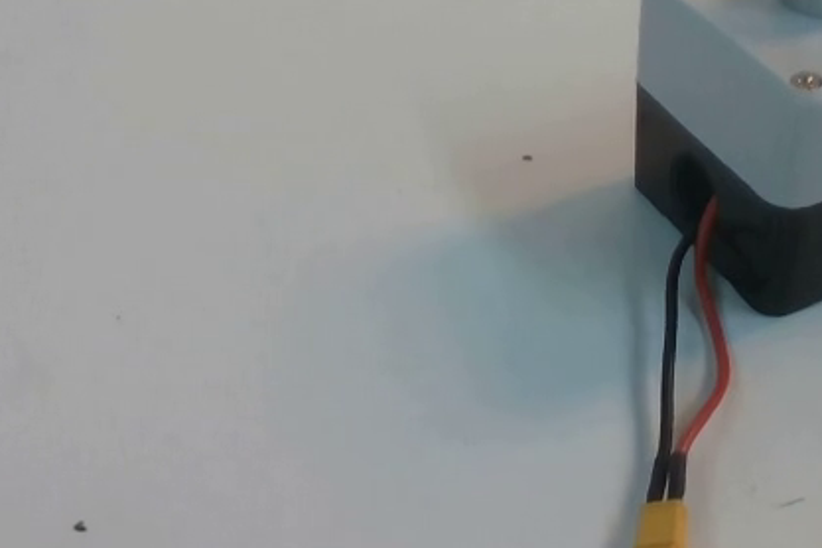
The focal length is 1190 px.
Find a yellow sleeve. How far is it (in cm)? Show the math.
Position in the image: (659, 533)
Edges: (637, 531), (686, 531)
Size in pixels = 686 - 637 = 49 px
Actual size ~ 1.0 cm
Distance = focal length * actual size / size in pixels = 1190 * 1.0 / 49 = 24.3 cm
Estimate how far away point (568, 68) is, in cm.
40.2
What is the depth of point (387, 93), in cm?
40.1
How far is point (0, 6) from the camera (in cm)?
46.9
